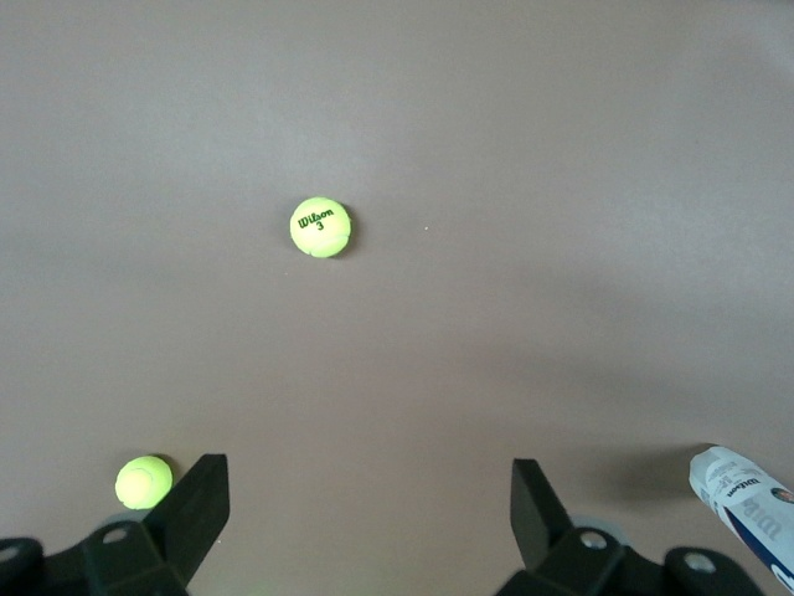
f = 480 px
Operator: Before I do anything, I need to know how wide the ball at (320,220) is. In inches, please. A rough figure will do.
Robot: 3 inches or so.
